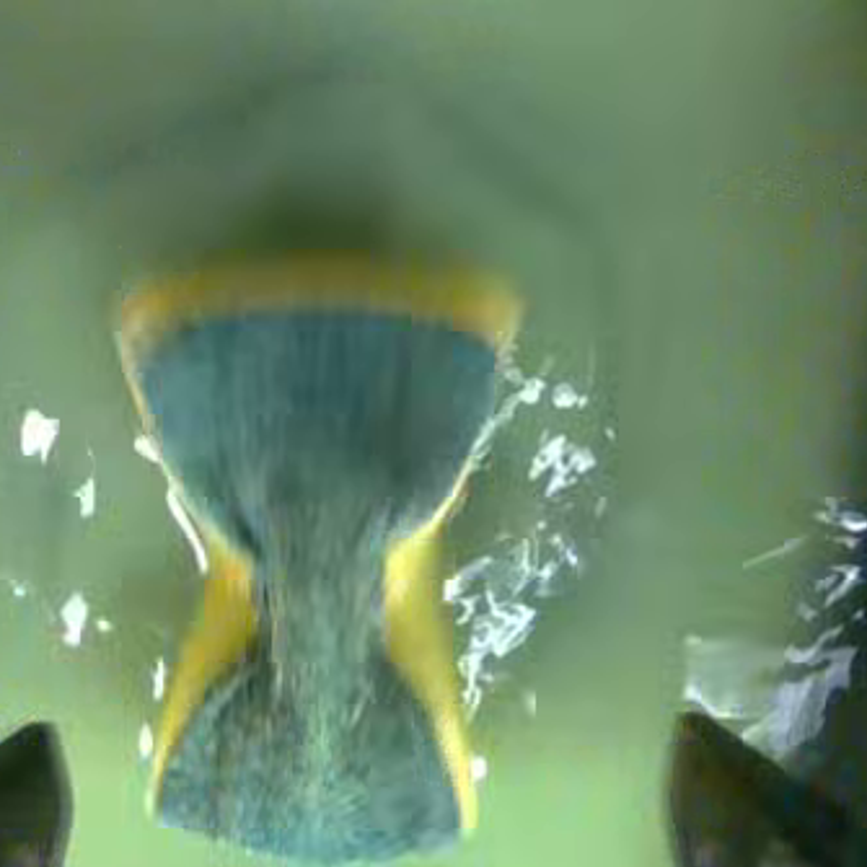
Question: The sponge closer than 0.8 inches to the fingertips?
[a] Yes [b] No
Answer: b

